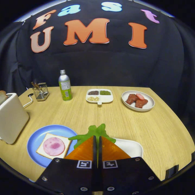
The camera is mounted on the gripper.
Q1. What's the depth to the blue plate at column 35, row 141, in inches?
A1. Maybe 8.5 in.

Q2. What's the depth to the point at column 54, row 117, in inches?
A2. Maybe 14.3 in.

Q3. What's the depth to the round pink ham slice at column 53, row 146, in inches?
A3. Maybe 8.1 in.

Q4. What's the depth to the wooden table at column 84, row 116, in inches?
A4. Maybe 15.0 in.

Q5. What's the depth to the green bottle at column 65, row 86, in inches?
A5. Maybe 17.7 in.

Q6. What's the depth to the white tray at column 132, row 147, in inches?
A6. Maybe 8.6 in.

